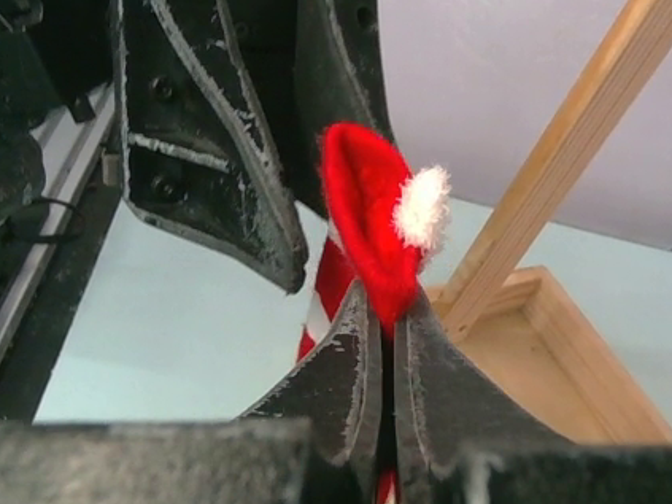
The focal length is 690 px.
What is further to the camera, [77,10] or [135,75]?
[77,10]

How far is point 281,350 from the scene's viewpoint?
0.548 meters

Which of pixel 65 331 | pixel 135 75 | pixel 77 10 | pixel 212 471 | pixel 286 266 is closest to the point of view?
pixel 212 471

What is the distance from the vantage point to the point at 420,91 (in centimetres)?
73.5

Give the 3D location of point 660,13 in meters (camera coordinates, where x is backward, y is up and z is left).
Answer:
(-0.370, 0.136, -0.185)

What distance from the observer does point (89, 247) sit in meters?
0.578

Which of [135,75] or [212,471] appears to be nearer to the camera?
[212,471]

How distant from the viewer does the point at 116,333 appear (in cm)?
52.5

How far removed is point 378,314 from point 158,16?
4.42 inches

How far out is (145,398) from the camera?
0.494 meters

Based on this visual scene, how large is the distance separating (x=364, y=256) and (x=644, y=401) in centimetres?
49.7

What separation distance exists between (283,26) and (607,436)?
0.482 metres

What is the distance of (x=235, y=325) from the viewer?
1.822 ft

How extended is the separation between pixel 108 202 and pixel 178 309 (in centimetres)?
13.1

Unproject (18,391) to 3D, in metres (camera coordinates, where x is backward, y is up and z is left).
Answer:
(-0.484, -0.093, 0.213)

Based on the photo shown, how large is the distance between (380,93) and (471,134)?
59.7 centimetres

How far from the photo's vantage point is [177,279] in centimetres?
57.2

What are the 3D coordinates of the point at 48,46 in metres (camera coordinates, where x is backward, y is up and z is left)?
(-0.292, 0.086, 0.119)

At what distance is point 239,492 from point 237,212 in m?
0.160

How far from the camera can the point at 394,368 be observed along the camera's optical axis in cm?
9.8

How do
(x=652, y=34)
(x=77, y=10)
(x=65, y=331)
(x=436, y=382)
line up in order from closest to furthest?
(x=436, y=382) < (x=77, y=10) < (x=652, y=34) < (x=65, y=331)

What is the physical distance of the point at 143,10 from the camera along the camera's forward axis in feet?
0.613

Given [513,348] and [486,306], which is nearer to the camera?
[486,306]
